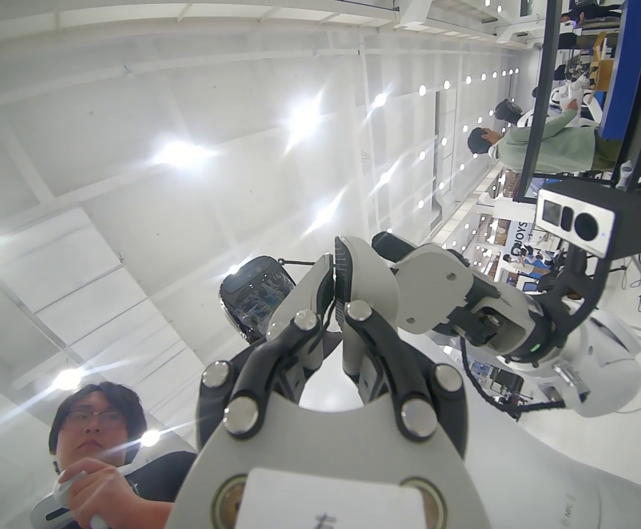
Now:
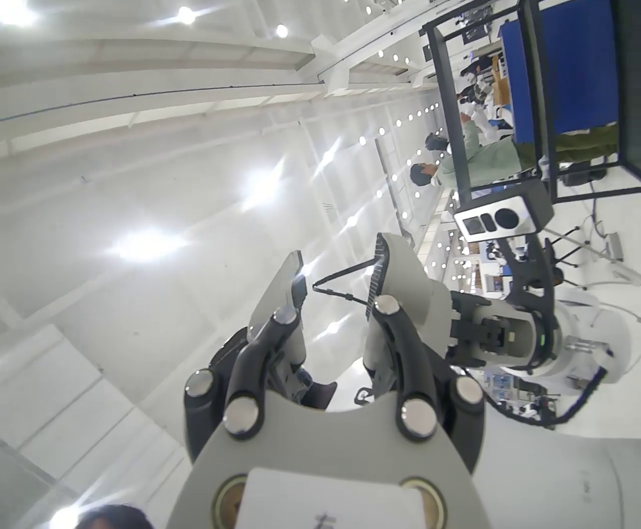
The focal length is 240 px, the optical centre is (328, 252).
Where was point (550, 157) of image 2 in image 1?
[635, 165]
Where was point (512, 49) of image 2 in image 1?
[628, 30]
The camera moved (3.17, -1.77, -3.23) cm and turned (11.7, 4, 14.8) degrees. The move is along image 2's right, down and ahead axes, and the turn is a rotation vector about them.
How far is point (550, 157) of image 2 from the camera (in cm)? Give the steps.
Match in image 1: (635, 165)
Lens distortion: too large to triangulate
Estimated depth ~ 90.9 cm
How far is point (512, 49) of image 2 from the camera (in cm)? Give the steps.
Match in image 1: (628, 30)
Lens distortion: too large to triangulate
Estimated depth ~ 117.2 cm
